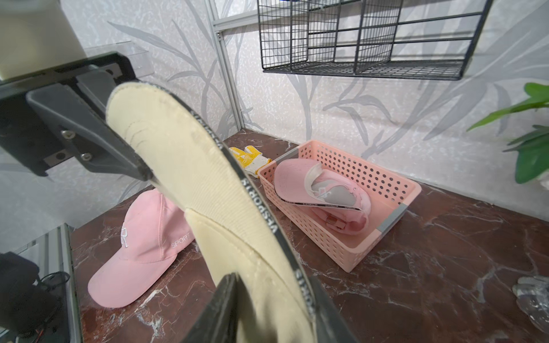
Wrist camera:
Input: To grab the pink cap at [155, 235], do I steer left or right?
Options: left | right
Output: left
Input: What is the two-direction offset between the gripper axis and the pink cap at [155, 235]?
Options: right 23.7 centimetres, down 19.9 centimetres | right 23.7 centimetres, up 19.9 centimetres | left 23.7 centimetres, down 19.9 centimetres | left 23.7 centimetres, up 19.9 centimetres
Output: left 23.7 centimetres, down 19.9 centimetres
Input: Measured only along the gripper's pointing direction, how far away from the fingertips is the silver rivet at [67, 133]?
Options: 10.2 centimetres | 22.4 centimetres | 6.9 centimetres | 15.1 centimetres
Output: 6.9 centimetres
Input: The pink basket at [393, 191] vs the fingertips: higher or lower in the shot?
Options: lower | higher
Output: higher
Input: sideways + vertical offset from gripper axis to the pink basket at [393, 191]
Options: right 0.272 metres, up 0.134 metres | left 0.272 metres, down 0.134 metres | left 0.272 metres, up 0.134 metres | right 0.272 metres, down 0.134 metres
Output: right 0.272 metres, down 0.134 metres
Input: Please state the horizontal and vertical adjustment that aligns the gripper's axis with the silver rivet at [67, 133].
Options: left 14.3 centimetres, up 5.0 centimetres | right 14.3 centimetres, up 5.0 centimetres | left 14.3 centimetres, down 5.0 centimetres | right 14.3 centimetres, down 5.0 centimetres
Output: left 14.3 centimetres, up 5.0 centimetres
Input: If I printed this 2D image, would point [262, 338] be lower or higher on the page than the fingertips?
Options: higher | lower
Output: lower
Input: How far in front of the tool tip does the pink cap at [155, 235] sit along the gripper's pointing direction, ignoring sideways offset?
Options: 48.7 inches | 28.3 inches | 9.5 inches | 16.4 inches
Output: 9.5 inches
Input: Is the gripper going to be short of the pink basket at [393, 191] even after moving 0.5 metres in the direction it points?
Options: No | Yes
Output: No
